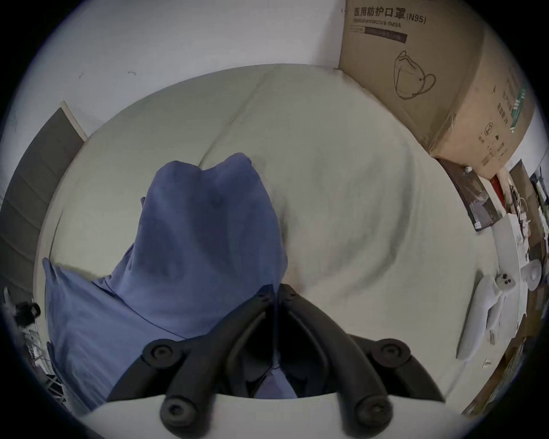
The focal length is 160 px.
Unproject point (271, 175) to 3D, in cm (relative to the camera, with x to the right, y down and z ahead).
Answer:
(-0.3, -4.7, 16.6)

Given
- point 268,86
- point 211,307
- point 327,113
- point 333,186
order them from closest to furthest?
point 211,307 → point 333,186 → point 327,113 → point 268,86

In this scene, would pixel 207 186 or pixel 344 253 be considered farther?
pixel 207 186

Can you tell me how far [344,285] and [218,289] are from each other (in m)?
0.101

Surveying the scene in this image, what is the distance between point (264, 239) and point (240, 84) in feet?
1.369

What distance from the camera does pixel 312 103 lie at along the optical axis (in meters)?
0.249

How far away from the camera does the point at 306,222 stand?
0.140 m

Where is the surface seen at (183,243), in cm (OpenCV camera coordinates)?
(-8.2, 2.1, 13.2)

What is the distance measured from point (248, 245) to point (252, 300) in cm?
5.5

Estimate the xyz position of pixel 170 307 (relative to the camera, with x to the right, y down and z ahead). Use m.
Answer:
(-0.090, 0.075, 0.109)

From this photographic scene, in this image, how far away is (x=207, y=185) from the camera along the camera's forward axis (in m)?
0.161

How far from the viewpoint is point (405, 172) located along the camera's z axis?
6.71 inches

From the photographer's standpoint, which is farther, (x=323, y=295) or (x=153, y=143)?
(x=153, y=143)

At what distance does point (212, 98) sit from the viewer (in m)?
0.284

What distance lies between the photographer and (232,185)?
0.159 m

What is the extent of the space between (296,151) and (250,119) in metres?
0.106

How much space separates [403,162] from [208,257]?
0.275 m

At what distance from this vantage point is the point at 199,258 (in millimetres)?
127

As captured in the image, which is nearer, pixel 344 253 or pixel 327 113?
pixel 344 253

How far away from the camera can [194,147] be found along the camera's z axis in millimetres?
196

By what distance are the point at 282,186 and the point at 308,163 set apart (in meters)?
0.045

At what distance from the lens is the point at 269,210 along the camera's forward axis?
14.2 cm

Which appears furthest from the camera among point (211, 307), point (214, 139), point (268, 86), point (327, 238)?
point (268, 86)
